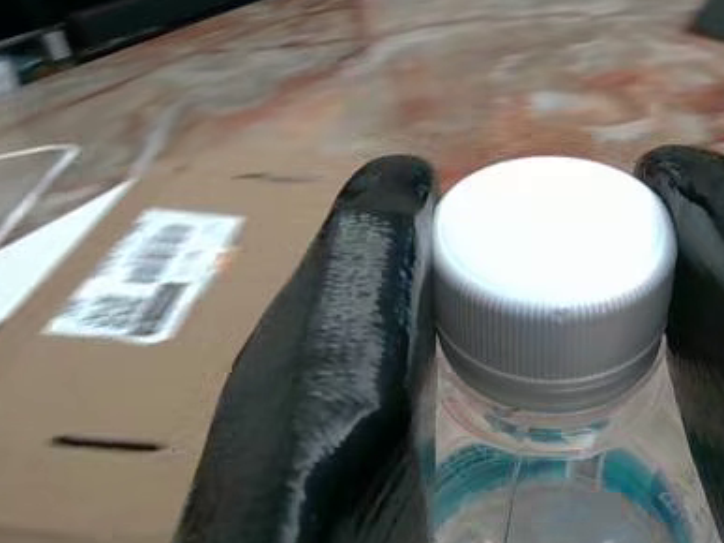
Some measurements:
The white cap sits 8.0 cm from the camera.
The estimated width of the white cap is 2.4 cm.
